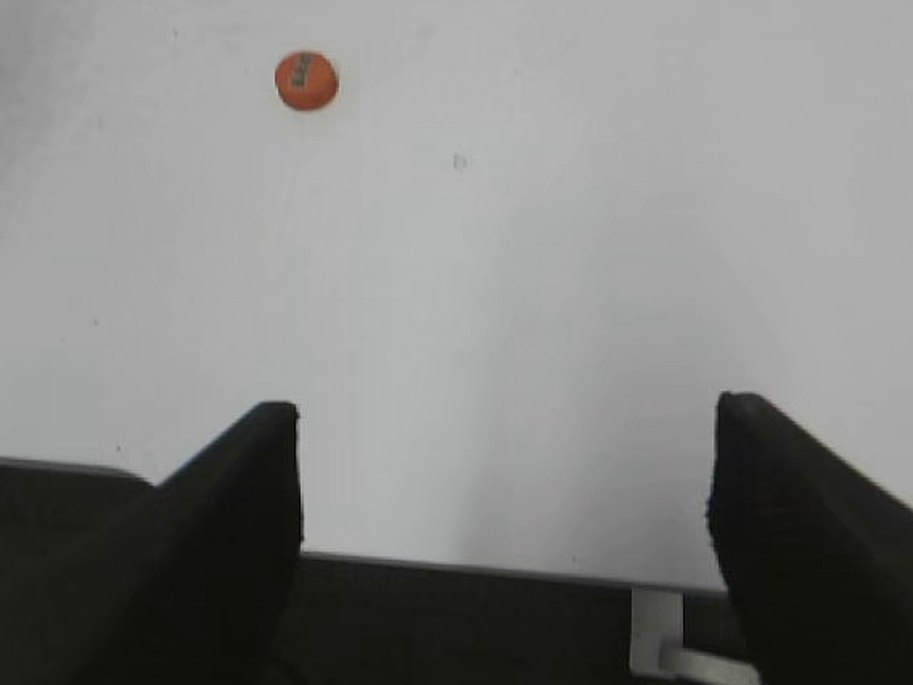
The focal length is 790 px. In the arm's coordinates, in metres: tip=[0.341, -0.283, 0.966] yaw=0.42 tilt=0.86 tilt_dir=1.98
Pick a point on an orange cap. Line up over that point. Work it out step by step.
Orange cap: at (306, 77)
Where the gripper would land: (491, 584)
Offset right in the image ~ -0.090 m
Offset up in the image ~ 0.227 m
Image right, in the arm's axes = (cos(yaw), sin(yaw)) = (cos(0.42), sin(0.42)) = (0.913, 0.408)
Image up, in the arm's axes = (-sin(yaw), cos(yaw)) = (-0.408, 0.913)
Move = offset right * image right + offset up * image up = -0.090 * (0.913, 0.408) + 0.227 * (-0.408, 0.913) = (-0.175, 0.171) m
Goal = tip + move = (0.341, -0.283) + (-0.175, 0.171) = (0.166, -0.112) m
Length of the move = sqrt((-0.175)**2 + 0.171**2) = 0.245 m
Lined up before the move (within 0.02 m)? 0.245 >= 0.02, so no
